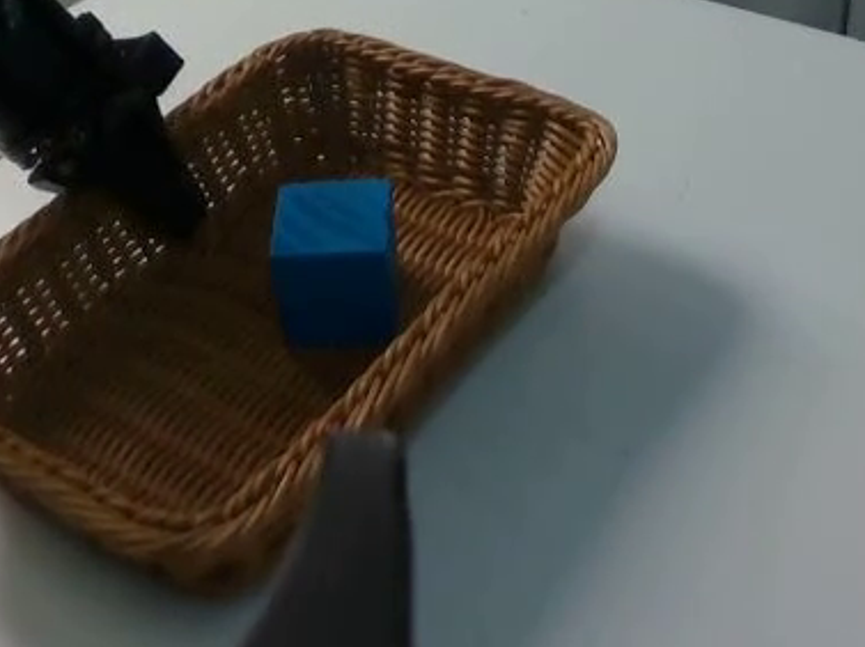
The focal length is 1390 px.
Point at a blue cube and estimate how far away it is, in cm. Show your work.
Position in the image: (331, 255)
Endpoints: (330, 179), (338, 346)
Span in pixels = √((338 − 330)² + (346 − 179)²) = 167 px
Real span ≈ 7.3 cm
Depth = focal length × real span ÷ span in pixels = 1390 × 7.3 ÷ 167 = 60.8 cm
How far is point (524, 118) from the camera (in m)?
0.656
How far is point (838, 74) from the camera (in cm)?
75.6
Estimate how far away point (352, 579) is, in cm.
9.1
